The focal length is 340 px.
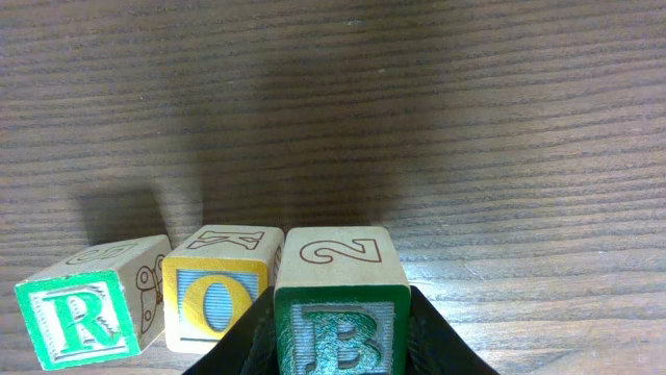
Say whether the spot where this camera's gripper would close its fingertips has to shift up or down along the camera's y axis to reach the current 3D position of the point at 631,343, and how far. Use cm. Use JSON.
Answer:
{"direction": "down", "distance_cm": 2.7}

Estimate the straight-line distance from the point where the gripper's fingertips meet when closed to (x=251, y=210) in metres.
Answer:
0.046

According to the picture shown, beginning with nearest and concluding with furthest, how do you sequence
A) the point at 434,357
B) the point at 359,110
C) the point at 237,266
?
1. the point at 434,357
2. the point at 237,266
3. the point at 359,110

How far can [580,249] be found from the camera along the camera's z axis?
0.124 m

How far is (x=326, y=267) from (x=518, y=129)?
8.4 centimetres

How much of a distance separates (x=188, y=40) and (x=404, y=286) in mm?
101

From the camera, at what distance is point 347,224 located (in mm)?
122

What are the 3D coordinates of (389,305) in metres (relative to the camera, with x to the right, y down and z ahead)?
(0.012, 0.026, 0.074)

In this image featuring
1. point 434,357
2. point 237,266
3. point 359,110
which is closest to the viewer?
point 434,357

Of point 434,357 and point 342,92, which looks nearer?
point 434,357

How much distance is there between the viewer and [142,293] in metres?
0.101

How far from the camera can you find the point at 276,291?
0.074m

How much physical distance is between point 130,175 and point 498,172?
0.130 meters

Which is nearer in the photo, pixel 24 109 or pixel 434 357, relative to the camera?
pixel 434 357

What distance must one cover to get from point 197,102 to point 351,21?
58mm

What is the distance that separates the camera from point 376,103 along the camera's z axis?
11.4 cm

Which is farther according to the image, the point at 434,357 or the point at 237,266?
the point at 237,266

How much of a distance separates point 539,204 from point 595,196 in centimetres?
2.1

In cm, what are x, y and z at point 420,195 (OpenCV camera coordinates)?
(3.0, 0.3, 12.0)

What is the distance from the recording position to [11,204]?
11.9 cm

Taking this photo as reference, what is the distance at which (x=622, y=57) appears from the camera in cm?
11.2

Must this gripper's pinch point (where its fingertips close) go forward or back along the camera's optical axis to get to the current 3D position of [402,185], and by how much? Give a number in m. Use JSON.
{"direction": "forward", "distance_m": 0.024}

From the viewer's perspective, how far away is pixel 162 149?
4.57 inches

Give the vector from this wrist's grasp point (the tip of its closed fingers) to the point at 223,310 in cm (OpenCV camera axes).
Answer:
(-3.1, 0.1, 0.0)

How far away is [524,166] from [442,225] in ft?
0.116

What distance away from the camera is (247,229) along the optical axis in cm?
11.6

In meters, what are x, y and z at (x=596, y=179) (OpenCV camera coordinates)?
(0.094, -0.003, 0.120)
